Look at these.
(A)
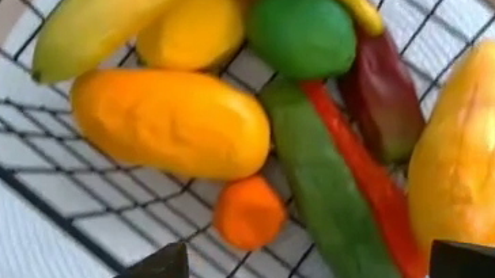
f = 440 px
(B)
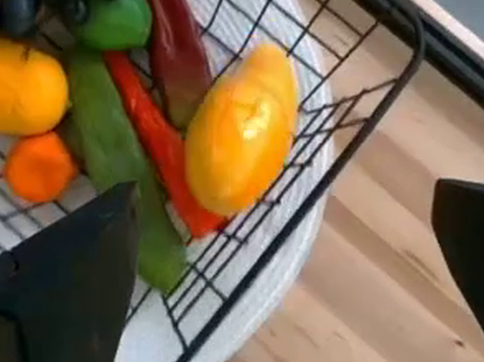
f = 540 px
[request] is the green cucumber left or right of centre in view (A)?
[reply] right
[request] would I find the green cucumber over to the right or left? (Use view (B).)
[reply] left
